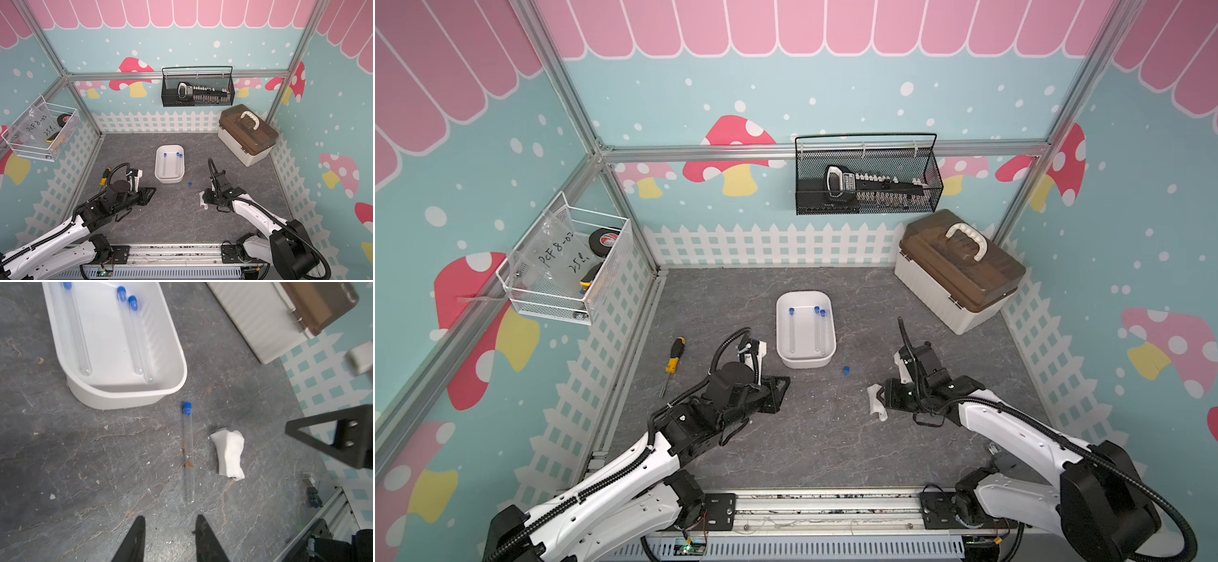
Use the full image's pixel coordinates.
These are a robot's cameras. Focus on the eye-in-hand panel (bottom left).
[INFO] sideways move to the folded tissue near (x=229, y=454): 10.8 centimetres to the right
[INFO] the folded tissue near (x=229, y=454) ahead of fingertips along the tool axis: 18.5 centimetres
